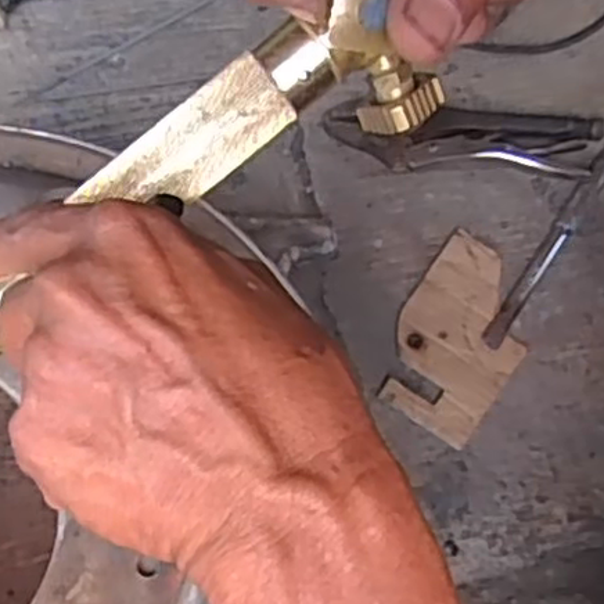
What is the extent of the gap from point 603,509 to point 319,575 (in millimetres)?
487

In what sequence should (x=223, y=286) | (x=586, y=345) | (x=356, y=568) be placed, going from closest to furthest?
(x=356, y=568)
(x=223, y=286)
(x=586, y=345)

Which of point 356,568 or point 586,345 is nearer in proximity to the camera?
point 356,568

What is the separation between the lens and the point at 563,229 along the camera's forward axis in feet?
2.250

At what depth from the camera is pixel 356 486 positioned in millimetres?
206

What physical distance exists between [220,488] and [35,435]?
4.9 centimetres

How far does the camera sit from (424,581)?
0.199 meters

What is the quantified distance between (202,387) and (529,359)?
48.9 cm

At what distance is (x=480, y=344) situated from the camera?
651 mm

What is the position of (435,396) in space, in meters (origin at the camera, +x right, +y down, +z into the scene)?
(0.097, 0.069, 0.633)

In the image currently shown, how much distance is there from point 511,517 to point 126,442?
46.7cm

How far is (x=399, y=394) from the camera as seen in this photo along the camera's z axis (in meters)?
0.628

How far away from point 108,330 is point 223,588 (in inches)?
2.67

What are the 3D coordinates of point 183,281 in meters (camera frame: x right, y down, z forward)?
(-0.030, -0.005, 0.219)

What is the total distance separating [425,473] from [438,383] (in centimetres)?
6.6

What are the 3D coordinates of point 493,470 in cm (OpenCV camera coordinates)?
(13.7, 12.1, 62.6)

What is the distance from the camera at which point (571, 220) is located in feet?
2.246

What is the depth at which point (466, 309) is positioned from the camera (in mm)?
658

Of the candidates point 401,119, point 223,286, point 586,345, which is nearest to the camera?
point 223,286

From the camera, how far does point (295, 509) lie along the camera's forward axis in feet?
0.660

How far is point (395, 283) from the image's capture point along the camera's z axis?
2.184 feet

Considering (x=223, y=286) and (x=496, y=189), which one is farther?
(x=496, y=189)

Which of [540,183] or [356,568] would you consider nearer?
[356,568]
